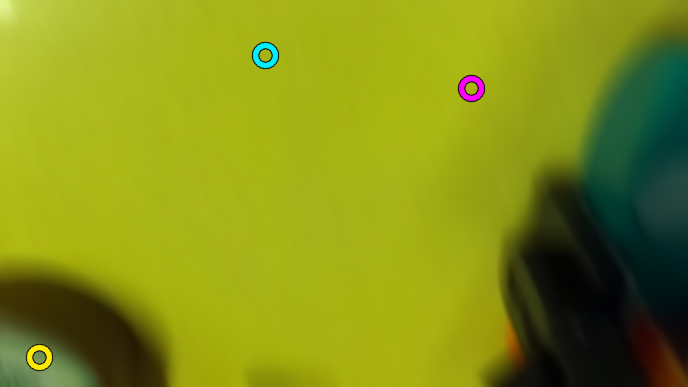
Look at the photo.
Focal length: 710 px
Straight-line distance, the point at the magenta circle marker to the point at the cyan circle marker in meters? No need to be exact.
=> Approximately 0.04 m
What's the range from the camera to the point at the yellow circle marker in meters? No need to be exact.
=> Approximately 0.16 m
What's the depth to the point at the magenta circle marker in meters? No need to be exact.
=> Approximately 0.15 m
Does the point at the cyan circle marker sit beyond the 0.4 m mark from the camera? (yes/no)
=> No
